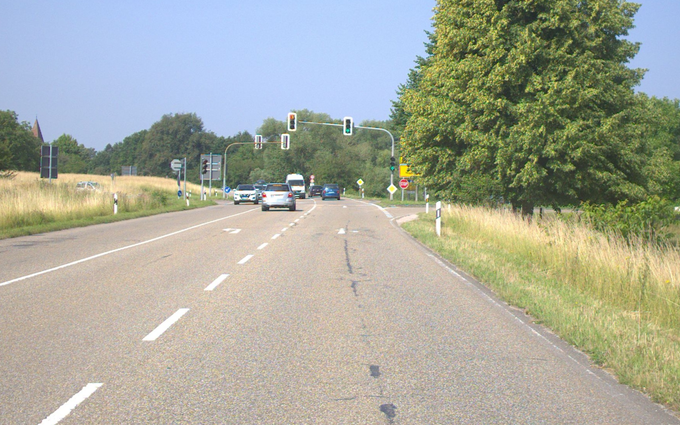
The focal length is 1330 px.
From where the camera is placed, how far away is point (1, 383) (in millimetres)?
9809

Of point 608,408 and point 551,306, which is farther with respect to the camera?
point 551,306

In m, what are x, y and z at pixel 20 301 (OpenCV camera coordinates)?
(-3.96, 1.09, 16.45)

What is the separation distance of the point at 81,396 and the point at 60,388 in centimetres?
44

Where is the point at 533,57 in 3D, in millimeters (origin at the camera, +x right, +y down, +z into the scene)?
(7204, -5724, 49251)

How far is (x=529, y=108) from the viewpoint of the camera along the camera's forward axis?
5013cm

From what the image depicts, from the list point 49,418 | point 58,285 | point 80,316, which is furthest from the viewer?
point 58,285

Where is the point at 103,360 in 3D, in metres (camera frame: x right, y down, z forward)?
(-2.00, 1.24, 11.20)

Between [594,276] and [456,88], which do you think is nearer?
[594,276]

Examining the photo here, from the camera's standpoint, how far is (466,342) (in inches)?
503

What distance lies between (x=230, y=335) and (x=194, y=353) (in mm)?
1508

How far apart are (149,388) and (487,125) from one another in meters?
43.4

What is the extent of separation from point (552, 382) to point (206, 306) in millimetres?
6560

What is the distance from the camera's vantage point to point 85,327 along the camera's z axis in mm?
13615

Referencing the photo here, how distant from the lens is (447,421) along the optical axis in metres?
8.53

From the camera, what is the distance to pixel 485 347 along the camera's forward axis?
1245cm

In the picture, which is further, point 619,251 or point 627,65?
point 627,65

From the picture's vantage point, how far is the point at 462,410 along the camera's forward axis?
897 centimetres

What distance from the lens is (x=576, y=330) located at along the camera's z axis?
44.2 feet

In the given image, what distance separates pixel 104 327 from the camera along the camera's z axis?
13.7 m

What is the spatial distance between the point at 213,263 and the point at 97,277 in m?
3.93

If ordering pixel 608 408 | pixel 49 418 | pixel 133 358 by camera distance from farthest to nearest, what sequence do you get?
pixel 133 358
pixel 608 408
pixel 49 418

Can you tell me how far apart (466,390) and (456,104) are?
4177cm
